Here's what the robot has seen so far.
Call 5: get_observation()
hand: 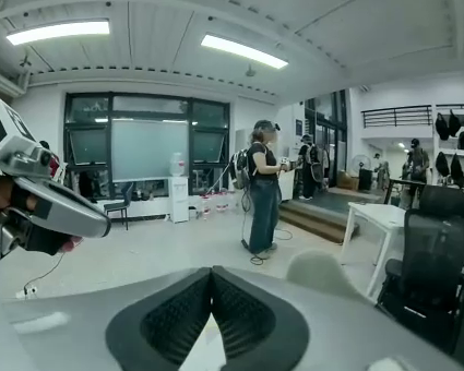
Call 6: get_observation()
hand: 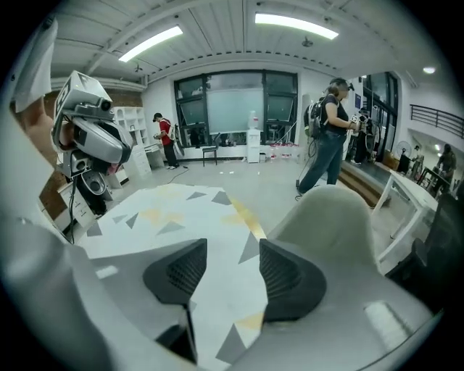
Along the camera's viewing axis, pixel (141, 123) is two hundred fifty centimetres out.
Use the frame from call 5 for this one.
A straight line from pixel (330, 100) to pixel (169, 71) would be five hundred eighty-one centimetres long.
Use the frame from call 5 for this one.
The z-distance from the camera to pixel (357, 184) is five hundred sixty-six centimetres.
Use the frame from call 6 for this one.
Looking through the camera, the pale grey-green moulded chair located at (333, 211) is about twenty-seven centimetres away.
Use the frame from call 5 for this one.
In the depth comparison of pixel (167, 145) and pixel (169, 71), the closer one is pixel (169, 71).
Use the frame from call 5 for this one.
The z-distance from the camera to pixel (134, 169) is three hundred one centimetres.
